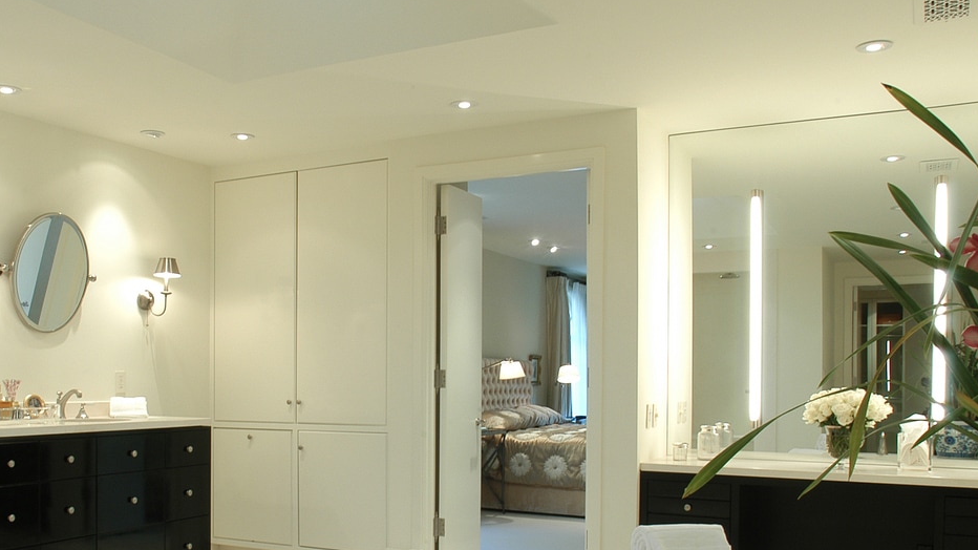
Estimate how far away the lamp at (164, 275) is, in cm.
481.7
